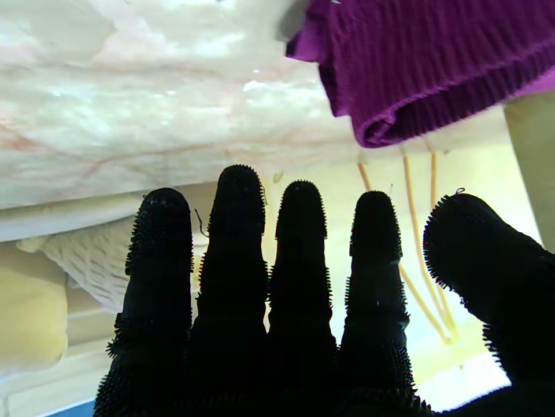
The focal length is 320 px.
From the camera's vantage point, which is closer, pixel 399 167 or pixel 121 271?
pixel 121 271

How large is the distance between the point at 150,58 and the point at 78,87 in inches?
2.22

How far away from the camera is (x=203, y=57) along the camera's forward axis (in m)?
0.197

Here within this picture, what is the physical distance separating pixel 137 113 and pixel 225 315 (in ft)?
0.723

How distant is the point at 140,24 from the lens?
0.533 ft

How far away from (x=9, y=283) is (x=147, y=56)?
46.4cm

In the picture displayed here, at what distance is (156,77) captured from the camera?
0.693 ft

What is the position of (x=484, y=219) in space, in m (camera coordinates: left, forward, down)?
(-0.047, 0.069, 0.002)

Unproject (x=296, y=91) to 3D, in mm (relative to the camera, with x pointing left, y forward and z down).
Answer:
(-16, 259, -95)

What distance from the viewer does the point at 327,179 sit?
626 mm

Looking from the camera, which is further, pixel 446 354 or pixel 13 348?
pixel 446 354

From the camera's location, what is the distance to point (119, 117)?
259 millimetres

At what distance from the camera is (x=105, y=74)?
0.201 meters

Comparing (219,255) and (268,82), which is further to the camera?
(268,82)

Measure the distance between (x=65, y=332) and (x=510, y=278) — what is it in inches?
21.32

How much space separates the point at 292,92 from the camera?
0.261 metres

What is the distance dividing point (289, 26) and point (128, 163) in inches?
10.59

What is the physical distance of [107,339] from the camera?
1.512 ft

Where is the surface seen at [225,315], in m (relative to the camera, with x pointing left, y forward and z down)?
(0.014, 0.089, 0.030)

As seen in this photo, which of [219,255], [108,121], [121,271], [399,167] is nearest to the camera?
[219,255]

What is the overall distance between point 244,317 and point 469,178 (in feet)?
2.395

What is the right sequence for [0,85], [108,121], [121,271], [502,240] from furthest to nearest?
1. [121,271]
2. [108,121]
3. [0,85]
4. [502,240]

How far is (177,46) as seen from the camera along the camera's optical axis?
7.22 inches
